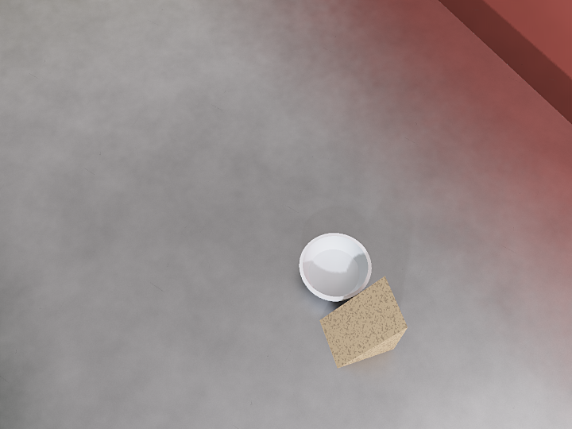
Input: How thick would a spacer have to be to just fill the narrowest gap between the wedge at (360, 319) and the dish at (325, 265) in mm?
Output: 6
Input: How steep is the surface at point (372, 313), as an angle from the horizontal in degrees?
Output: 51
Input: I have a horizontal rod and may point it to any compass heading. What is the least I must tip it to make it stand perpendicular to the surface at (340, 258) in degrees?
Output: 90
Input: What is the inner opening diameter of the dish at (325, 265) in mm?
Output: 72
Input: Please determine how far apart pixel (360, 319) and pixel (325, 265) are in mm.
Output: 89
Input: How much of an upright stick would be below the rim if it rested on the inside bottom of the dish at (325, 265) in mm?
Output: 21
